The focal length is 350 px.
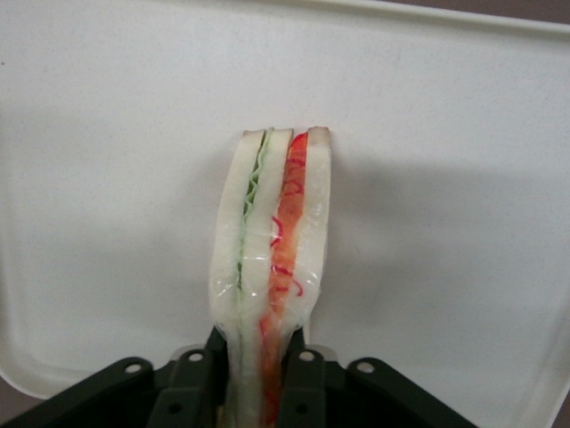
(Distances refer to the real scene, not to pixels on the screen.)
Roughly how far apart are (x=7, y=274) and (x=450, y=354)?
296mm

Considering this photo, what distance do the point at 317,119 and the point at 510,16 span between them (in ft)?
0.340

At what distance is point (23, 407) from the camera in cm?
26.2

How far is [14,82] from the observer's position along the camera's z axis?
0.615ft

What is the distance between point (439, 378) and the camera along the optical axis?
0.764ft

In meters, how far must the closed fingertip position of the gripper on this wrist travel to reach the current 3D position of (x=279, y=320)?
0.032

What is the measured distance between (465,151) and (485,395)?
0.170m

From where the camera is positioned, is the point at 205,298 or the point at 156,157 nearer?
the point at 156,157

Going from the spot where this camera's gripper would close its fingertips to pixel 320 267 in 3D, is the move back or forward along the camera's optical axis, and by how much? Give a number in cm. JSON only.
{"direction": "back", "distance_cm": 2.1}

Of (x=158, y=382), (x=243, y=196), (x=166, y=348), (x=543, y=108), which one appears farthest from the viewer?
(x=166, y=348)

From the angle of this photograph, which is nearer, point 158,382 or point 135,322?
point 158,382

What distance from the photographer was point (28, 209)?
211 mm

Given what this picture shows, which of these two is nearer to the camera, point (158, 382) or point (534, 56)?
point (158, 382)

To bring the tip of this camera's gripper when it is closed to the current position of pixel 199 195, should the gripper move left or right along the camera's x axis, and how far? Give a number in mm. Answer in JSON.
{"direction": "left", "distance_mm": 40}

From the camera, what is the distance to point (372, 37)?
17.1 centimetres

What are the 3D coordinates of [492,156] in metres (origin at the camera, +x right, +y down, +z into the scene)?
(0.111, -0.034, 0.186)

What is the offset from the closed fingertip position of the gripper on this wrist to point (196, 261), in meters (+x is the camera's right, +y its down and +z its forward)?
(-0.045, -0.026, 0.052)

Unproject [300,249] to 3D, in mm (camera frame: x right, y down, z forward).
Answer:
(5, 13, 142)

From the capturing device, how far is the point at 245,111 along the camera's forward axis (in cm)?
18.6

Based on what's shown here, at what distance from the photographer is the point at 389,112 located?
7.17 inches

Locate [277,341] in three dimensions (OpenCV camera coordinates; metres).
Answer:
(-0.004, 0.048, 0.135)

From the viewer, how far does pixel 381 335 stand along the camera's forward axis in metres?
0.225

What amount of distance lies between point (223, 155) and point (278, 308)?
9.7cm

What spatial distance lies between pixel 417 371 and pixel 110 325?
0.691ft

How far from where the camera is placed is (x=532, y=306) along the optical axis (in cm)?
21.2

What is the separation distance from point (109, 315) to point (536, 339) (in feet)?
0.920

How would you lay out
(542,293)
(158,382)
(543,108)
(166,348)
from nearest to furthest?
(158,382) < (543,108) < (542,293) < (166,348)
